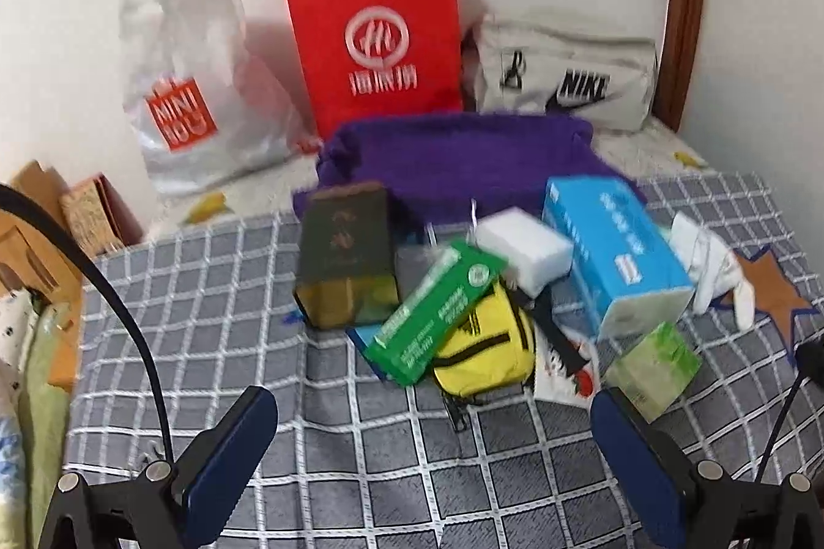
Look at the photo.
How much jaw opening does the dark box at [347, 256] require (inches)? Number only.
3.1

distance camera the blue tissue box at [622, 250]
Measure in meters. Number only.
0.276

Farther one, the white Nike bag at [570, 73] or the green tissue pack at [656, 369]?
white Nike bag

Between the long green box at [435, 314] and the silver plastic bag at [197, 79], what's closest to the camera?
long green box

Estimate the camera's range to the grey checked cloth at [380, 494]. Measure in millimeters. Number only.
216

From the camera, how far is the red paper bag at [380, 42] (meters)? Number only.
0.434

